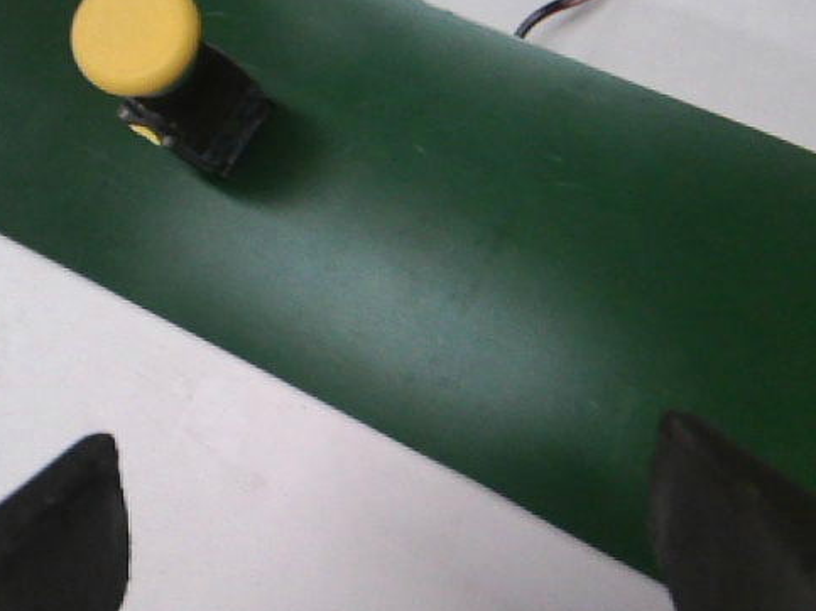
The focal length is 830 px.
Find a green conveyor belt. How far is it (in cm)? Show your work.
Position in the image: (489, 245)
Edge pixels: (315, 393), (459, 20)
Size in pixels = sqrt((459 - 315)^2 + (393 - 20)^2) = 400 px
Actual size ≈ 14.5 cm
Distance from the camera = focal length * actual size / size in pixels = 830 * 14.5 / 400 = 30.1 cm
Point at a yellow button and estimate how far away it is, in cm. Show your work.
Position in the image: (136, 31)
Edge pixels: (71, 32), (200, 32)
Size in pixels = 200 - 71 = 129 px
Actual size ≈ 3.8 cm
Distance from the camera = focal length * actual size / size in pixels = 830 * 3.8 / 129 = 24.4 cm
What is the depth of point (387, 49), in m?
0.31
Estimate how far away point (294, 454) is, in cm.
35.1
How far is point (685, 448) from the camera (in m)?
0.10
